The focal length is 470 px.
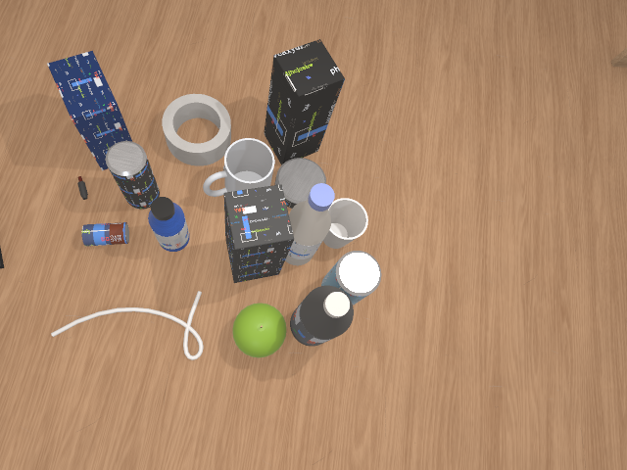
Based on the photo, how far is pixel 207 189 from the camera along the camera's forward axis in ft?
2.33

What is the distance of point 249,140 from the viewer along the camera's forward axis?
69.9 cm

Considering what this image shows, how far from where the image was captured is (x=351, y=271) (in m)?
0.65

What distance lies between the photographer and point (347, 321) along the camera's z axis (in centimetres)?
60.0

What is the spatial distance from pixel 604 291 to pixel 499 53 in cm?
52.0

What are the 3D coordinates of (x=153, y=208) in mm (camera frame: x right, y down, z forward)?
(-213, -36, 619)

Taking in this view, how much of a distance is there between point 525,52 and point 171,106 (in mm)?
741

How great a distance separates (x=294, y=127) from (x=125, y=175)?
9.77 inches

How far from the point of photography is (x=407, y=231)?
2.683 feet

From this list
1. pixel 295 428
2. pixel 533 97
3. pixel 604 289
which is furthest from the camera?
pixel 533 97

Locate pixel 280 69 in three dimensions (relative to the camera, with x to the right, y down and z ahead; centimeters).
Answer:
(-4.4, -22.5, 63.1)

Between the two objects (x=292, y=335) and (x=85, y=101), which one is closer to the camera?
(x=85, y=101)

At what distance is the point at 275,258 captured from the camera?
0.65 metres

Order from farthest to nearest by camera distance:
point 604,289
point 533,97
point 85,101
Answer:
1. point 533,97
2. point 604,289
3. point 85,101

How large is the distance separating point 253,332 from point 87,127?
0.36 m

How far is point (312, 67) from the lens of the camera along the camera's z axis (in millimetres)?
635

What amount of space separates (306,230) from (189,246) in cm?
22.8

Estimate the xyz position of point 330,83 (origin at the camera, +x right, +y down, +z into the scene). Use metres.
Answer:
(0.023, -0.205, 0.632)

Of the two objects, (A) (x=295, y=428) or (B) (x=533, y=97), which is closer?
(A) (x=295, y=428)

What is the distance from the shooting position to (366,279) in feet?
2.13

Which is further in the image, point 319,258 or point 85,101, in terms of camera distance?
point 319,258

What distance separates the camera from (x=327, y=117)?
72.4 centimetres

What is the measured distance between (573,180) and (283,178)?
1.885 feet
